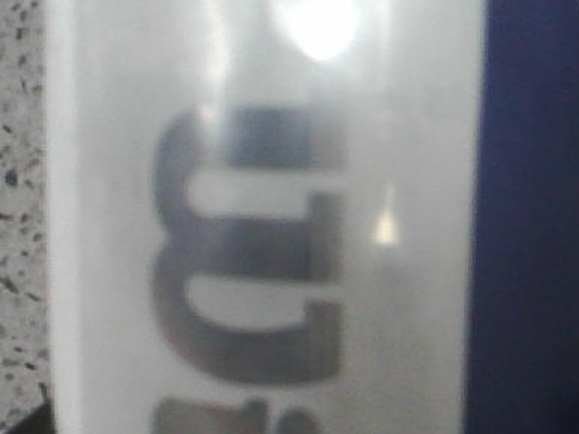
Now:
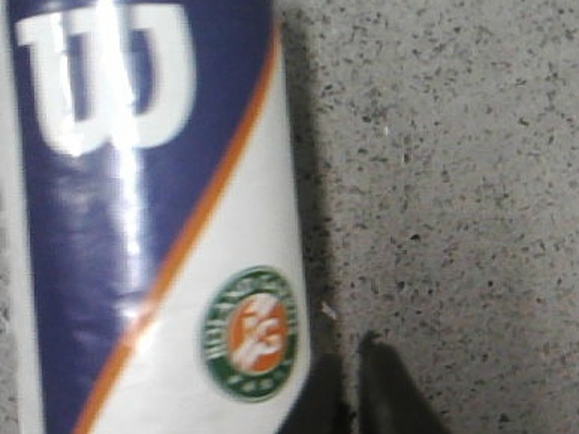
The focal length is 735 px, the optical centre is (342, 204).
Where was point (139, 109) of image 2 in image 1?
moved
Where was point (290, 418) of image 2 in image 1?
on the gripper
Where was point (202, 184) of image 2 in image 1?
moved
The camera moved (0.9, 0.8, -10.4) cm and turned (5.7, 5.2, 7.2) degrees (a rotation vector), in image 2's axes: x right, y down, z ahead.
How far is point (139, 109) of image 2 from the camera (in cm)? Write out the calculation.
Same point in image 1: it moved, so can't triangulate
Estimated depth ≈ 14.4 cm
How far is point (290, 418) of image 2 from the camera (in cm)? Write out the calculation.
Same point in image 1: it moves with the camera, so can't triangulate
Estimated depth ≈ 9.2 cm
